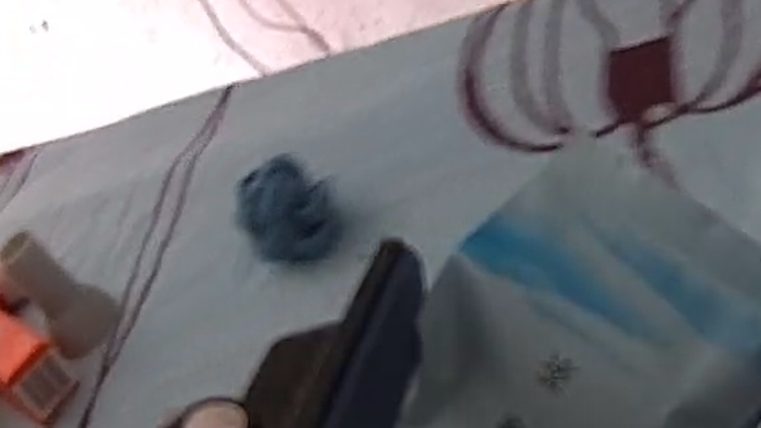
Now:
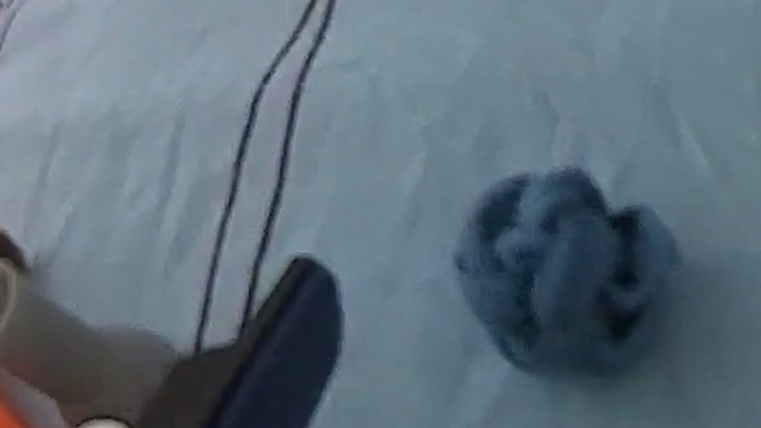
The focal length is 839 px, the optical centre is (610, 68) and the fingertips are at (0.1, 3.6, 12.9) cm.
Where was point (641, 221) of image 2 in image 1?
[323, 185]
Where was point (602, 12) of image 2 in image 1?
[351, 101]
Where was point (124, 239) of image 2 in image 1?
[95, 254]
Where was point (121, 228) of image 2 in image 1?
[94, 250]
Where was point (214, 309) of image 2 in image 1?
[137, 276]
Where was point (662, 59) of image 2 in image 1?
[371, 118]
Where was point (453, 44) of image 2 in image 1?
[273, 128]
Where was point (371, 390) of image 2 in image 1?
[205, 291]
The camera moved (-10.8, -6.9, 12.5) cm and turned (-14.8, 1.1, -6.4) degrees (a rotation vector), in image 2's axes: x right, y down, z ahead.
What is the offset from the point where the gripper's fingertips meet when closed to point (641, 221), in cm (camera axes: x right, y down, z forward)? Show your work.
In image 1: (323, 185)
Lens distortion: too large to triangulate
Depth ≈ 13.9 cm
Right of the camera = (x − centre x) × depth / focal length = (641 − 610) × 13.9 / 839 = 0.5 cm
Down from the camera = (y − centre y) × depth / focal length = (221 − 68) × 13.9 / 839 = 2.5 cm
From the fingertips = (right, down, depth) − fingertips = (0.5, 2.5, 13.9) − (0.1, 3.6, 12.9) = (0.4, -1.1, 1.0) cm
Would closing now pinch that exact spot? maybe
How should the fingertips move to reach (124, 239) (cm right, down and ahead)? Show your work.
In image 1: (95, 254)
Lens distortion: large, but it has little effect on this depth
Without the rotation = (95, 254) rotated by (14.8, -1.1, 6.4) degrees = (75, -23)
Disparity in y = -23 − 239 = -262 px
Pixels from centre = -23 − 68 = -91 px
Depth = (focal length × move down − pixels from centre × move ahead) / disparity = (839 × (-6.9) − (-91) × 12.5) / (-262) = (-5789.1 − (-1137.5)) / (-262) = -4651.6 / (-262) = 17.8 cm
Right of the camera ≈ -12.0 cm
Down from the camera ≈ 4.2 cm
From the fingertips = (right, down, depth) − fingertips = (-12.0, 4.2, 17.8) − (0.1, 3.6, 12.9) = (-12.1, 0.6, 4.9) cm
Would closing now pinch that exact spot? no
